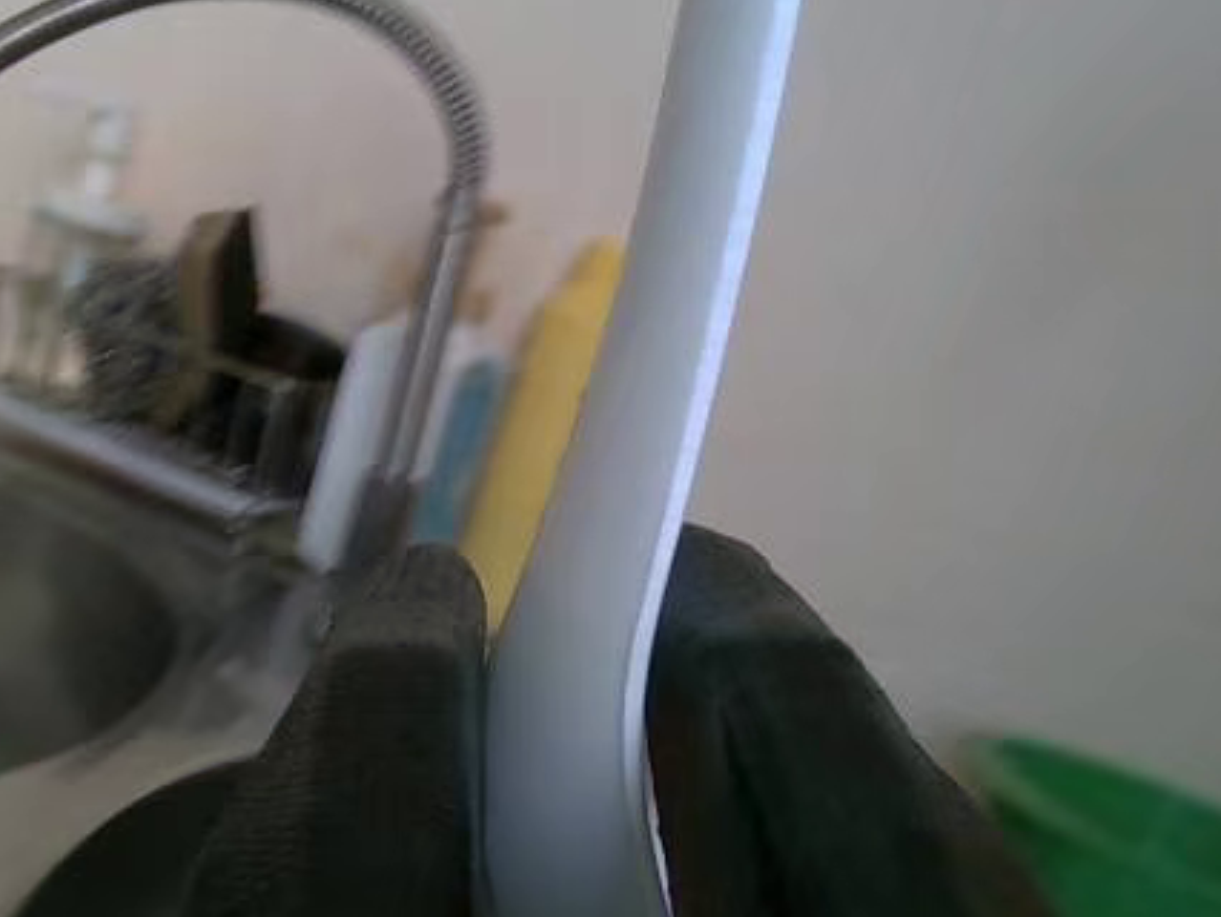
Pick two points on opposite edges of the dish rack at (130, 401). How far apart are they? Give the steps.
True size ≈ 6.8 cm
Edge pixels: (107, 467), (156, 330)
Size in pixels = √((156 − 107)² + (467 − 330)²) = 145 px
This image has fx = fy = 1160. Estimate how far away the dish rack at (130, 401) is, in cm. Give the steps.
Distance = focal length × true size / size in pixels = 1160 × 6.8 / 145 = 54.4 cm
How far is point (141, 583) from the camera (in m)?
0.480
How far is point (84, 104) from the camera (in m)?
0.613
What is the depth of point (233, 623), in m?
0.456
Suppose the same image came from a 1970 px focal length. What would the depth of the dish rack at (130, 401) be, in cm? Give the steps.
Distance = focal length × true size / size in pixels = 1970 × 6.8 / 145 = 92.4 cm
